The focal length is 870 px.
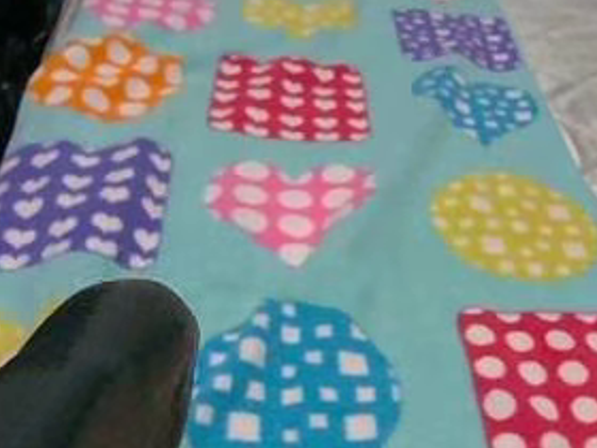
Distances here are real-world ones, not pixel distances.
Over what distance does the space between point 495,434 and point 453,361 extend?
2.37 inches

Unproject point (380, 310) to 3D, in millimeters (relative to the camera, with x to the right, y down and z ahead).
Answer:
(53, 56, 558)

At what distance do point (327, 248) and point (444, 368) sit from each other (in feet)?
0.43

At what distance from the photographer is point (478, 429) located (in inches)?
18.96

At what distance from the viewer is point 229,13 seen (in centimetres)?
90.5

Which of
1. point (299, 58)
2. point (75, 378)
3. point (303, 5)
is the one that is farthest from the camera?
point (303, 5)

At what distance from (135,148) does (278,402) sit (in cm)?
26.6

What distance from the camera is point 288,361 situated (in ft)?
1.68

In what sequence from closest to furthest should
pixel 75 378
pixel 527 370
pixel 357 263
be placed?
pixel 75 378 < pixel 527 370 < pixel 357 263

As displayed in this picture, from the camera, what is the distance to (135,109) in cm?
72.3

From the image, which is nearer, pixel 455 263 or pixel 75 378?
pixel 75 378

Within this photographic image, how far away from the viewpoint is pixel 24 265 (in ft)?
1.82

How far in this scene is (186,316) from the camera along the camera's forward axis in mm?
101

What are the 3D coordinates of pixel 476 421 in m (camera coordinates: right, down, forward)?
(0.102, 0.114, 0.486)

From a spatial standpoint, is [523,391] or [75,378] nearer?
[75,378]

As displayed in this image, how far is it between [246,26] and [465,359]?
480 millimetres

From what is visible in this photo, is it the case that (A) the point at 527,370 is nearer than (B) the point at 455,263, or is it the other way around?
(A) the point at 527,370

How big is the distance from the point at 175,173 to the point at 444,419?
285 millimetres

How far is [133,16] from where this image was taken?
86.9cm

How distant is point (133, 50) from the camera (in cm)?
80.6

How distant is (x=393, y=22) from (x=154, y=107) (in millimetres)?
337

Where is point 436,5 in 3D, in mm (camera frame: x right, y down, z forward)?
(161, -254, 1017)

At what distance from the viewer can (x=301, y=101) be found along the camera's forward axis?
2.552 ft
